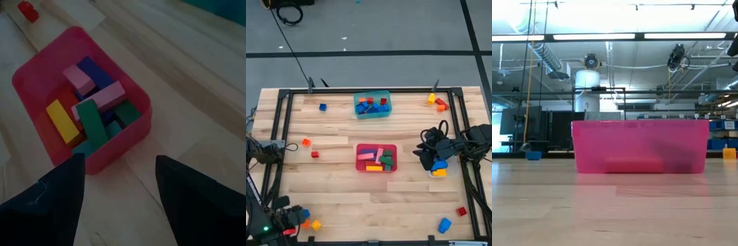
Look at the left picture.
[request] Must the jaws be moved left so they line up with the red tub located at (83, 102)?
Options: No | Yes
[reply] Yes
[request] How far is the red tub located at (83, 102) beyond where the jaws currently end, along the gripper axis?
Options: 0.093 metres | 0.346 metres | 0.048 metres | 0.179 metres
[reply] 0.179 metres
